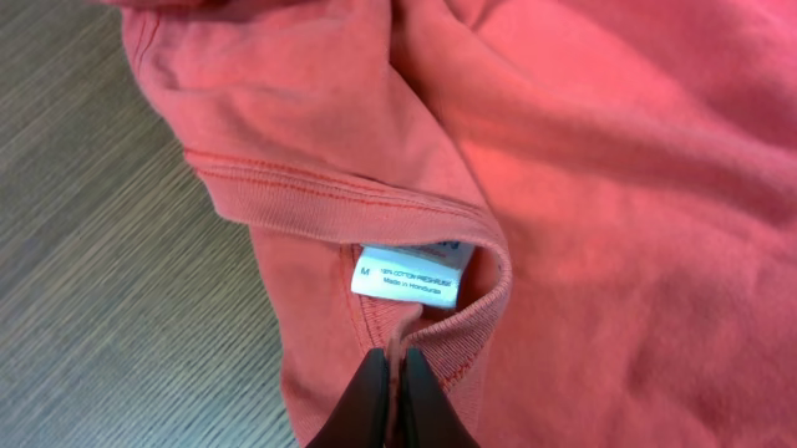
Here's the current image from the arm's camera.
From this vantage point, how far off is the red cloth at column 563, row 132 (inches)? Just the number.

5.4

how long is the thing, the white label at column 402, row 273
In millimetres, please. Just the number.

32

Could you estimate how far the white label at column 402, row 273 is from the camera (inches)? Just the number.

4.9

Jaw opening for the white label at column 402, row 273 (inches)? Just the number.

0.7

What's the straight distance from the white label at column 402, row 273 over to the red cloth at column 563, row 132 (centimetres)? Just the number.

7.3

